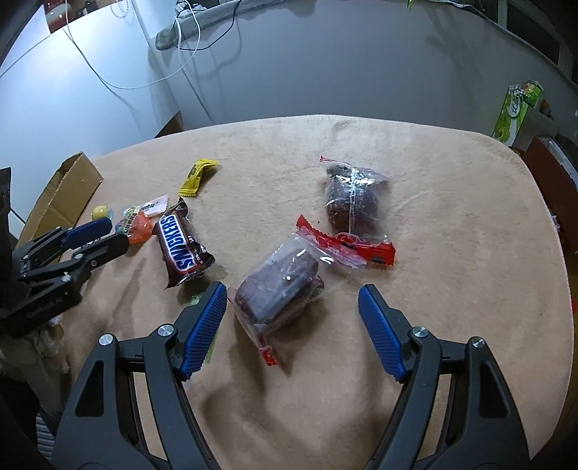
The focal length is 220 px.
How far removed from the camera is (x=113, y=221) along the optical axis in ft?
0.653

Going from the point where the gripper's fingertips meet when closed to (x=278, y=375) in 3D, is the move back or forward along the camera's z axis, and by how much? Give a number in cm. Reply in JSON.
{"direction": "back", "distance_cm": 2.5}

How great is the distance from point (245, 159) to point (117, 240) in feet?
0.451

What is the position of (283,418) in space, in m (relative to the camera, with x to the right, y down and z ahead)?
(-0.004, 0.103, 0.089)

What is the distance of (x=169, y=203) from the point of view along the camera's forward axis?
0.192 meters

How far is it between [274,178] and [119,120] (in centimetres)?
58.5

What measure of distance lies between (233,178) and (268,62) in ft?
1.646

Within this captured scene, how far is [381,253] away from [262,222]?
0.282 feet

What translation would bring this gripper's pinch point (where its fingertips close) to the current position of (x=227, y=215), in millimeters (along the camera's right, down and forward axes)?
(-51, -48, 42)

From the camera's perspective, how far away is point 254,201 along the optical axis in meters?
0.174

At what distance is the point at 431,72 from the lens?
389 mm

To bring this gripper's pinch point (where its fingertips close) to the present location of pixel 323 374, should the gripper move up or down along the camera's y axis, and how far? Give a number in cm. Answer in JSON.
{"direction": "down", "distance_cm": 4.1}

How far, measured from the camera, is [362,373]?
0.320ft

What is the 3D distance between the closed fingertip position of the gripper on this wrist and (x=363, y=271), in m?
0.045

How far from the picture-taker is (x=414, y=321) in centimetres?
10.6

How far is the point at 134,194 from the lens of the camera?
0.215m

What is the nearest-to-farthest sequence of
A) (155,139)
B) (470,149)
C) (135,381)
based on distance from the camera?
(135,381) < (470,149) < (155,139)

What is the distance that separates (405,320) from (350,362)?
0.045 m

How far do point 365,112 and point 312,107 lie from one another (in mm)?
154

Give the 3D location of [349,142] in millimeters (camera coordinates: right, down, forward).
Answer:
(55, -82, 194)

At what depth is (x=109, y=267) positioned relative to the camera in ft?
0.539

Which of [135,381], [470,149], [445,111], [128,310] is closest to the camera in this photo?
[135,381]

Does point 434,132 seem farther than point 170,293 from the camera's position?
Yes

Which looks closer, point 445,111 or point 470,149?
point 470,149

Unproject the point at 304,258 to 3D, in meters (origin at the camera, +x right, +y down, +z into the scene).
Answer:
(0.007, 0.014, 0.107)

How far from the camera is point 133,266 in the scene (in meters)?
0.160
